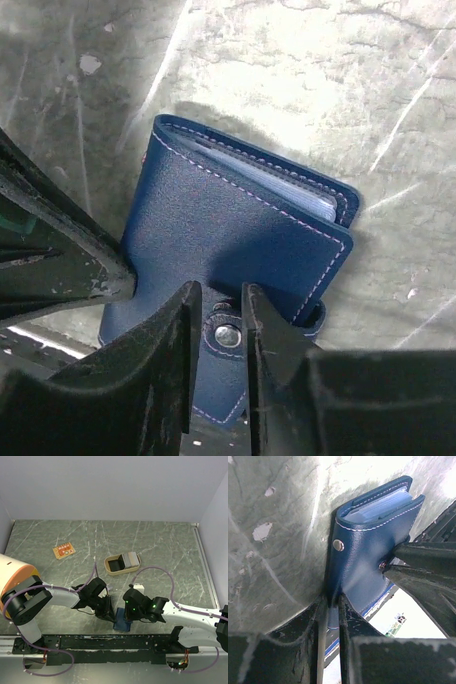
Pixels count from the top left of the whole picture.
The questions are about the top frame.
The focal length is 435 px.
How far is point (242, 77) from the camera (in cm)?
14.1
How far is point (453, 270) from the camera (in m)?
0.143
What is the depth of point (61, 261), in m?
0.151
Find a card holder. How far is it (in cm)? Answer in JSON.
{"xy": [236, 235], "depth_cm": 14.4}
